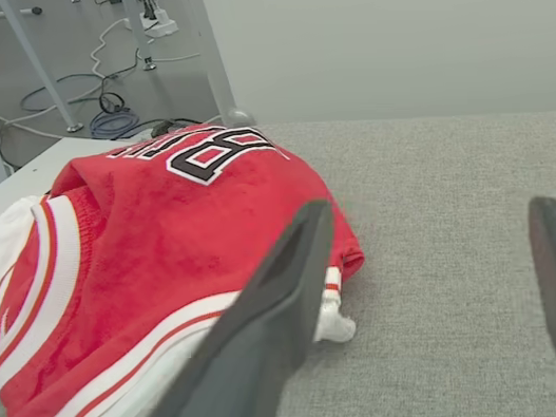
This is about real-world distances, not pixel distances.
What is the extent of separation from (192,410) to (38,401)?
234mm

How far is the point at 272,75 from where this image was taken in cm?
72.5

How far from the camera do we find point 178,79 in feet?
5.13

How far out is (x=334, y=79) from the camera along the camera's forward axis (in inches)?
27.39

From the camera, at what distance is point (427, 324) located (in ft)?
0.86

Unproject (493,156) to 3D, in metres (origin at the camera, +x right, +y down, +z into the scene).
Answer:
(0.159, -0.038, 0.360)

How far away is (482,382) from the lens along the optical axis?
23.0cm

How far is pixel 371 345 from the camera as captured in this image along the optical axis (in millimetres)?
263

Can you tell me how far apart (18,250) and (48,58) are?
171.3 centimetres

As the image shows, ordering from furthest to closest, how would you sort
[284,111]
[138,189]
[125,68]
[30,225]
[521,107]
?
[125,68] > [284,111] > [521,107] > [30,225] > [138,189]

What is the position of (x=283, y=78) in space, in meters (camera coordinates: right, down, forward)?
(0.008, -0.180, 0.721)

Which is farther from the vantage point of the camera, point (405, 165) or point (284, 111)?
point (284, 111)

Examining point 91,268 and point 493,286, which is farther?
point 91,268

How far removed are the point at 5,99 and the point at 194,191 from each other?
160.6 centimetres

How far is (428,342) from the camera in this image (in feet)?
0.83

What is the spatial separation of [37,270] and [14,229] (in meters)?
0.13

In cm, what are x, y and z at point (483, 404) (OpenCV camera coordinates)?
(9.2, 9.0, 22.2)

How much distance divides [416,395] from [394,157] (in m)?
0.20

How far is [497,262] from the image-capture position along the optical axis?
27.7 centimetres

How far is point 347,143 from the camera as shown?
0.43 metres

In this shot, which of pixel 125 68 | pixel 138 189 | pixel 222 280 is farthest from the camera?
pixel 125 68

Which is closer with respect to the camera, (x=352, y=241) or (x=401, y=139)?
(x=352, y=241)

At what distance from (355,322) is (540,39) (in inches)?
18.84
